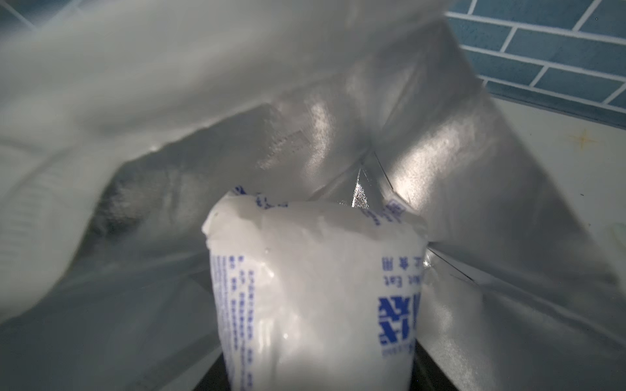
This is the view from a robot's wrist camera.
- the spot at (x=523, y=58) observed depth: 336 mm.
- the spot at (x=511, y=75) depth from viewpoint: 362 mm.
- the spot at (x=531, y=99) camera distance: 373 mm.
- measured distance the spot at (x=548, y=108) to the spot at (x=510, y=88): 67 mm.
